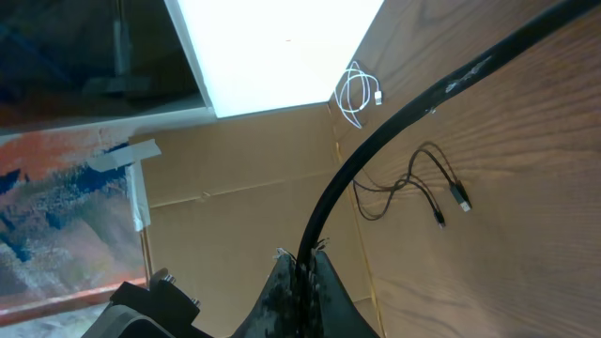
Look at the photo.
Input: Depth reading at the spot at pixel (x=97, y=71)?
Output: 82.4cm
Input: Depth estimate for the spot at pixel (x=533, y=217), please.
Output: 32.9cm
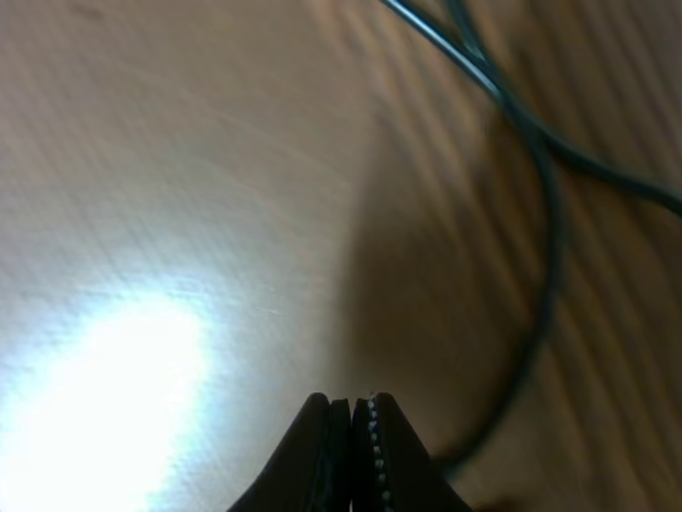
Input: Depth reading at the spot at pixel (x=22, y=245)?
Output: 13.3cm
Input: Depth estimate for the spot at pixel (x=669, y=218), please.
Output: 14.2cm
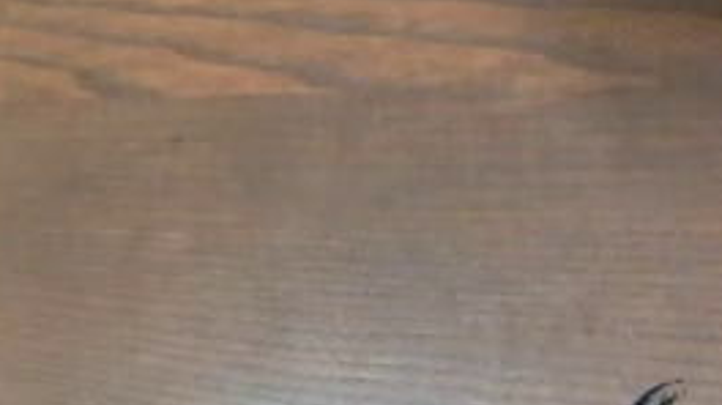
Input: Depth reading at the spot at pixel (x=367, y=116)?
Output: 31.3cm
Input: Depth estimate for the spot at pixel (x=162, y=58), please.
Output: 33.6cm
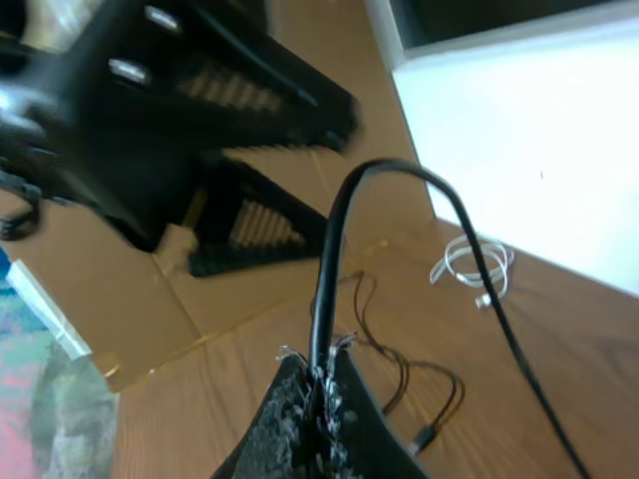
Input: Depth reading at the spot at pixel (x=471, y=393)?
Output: 56.8cm
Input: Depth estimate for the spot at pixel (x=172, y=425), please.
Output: 73.5cm
